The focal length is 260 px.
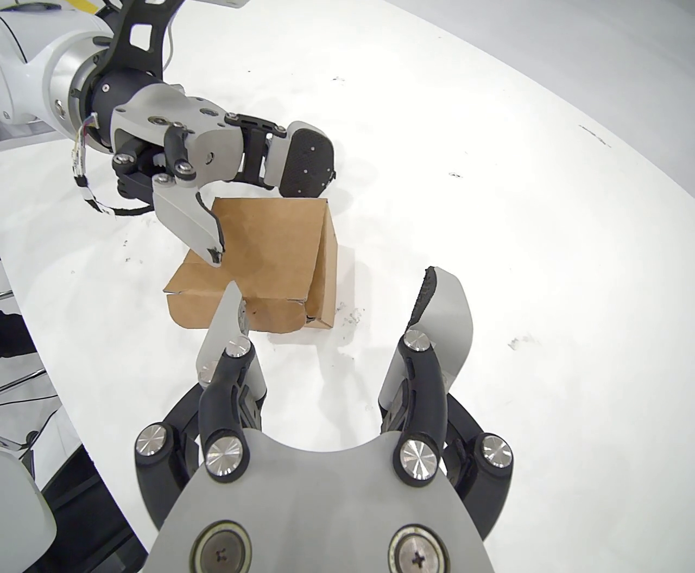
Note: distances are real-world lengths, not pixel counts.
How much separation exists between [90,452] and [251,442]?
0.304m

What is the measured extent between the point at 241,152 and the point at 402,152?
159mm

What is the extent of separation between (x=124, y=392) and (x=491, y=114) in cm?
46.0

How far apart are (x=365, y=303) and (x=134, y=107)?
206 mm

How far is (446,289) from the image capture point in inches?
3.52

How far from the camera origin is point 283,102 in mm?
294

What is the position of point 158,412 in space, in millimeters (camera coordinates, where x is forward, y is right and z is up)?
(240, -152, -120)

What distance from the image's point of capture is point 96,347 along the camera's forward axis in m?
0.266

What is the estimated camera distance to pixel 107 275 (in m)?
0.282

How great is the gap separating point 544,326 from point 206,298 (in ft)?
0.840

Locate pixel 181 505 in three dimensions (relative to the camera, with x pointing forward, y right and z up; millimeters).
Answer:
(52, -29, -46)

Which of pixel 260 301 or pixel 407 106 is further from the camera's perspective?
pixel 407 106

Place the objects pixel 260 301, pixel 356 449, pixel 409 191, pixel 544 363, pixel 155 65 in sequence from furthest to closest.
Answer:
pixel 409 191 > pixel 544 363 > pixel 155 65 > pixel 260 301 > pixel 356 449

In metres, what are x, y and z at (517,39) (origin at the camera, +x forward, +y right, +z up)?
(0.268, 0.229, 0.286)

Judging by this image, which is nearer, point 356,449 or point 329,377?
point 356,449

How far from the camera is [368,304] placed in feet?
0.755

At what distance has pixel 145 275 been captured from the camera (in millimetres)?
274

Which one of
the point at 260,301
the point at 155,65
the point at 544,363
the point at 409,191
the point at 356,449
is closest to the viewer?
the point at 356,449

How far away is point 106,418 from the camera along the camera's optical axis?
24.8 centimetres

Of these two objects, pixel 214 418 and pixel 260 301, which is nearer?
pixel 214 418

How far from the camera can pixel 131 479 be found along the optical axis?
0.231 meters

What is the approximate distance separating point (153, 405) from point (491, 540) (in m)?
0.304

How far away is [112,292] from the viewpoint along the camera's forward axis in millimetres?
277
